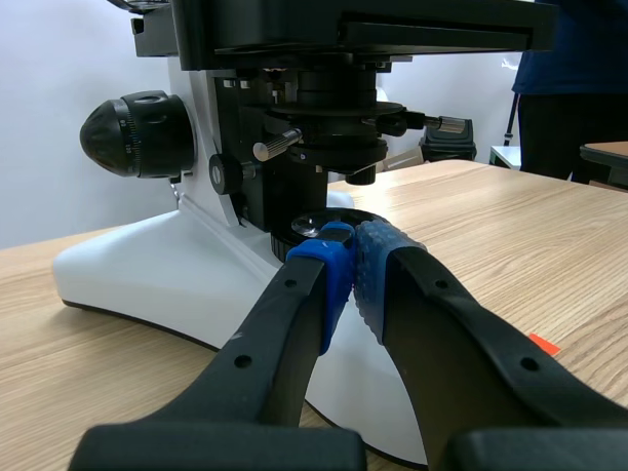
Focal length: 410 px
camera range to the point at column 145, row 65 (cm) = 118
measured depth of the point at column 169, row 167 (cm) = 26
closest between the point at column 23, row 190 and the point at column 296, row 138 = point at column 296, row 138
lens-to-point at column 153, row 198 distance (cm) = 131
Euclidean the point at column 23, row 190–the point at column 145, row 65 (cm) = 48
